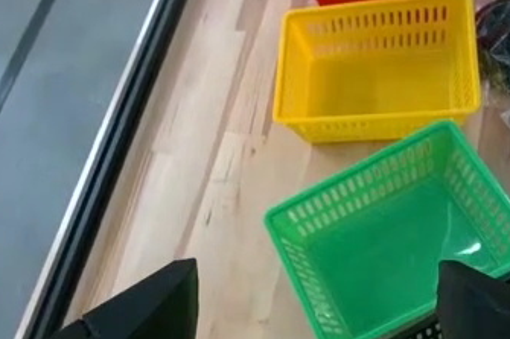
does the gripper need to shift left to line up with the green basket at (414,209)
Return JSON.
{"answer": false}

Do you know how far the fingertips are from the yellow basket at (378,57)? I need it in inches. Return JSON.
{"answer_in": 14.8}

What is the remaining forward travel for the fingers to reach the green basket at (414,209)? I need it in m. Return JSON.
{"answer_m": 0.266}

